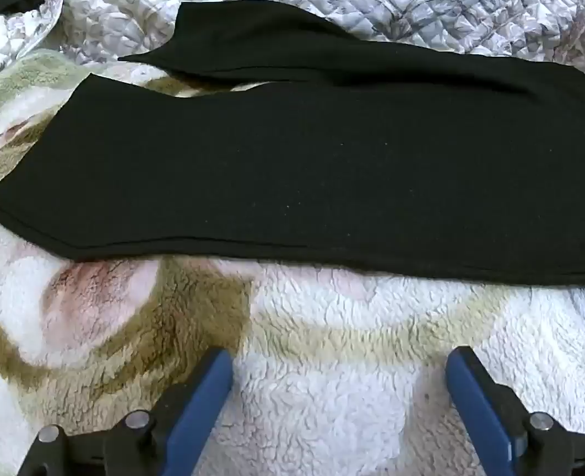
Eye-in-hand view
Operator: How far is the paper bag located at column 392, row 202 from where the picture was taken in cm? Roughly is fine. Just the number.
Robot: not found
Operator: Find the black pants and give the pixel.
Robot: column 342, row 167
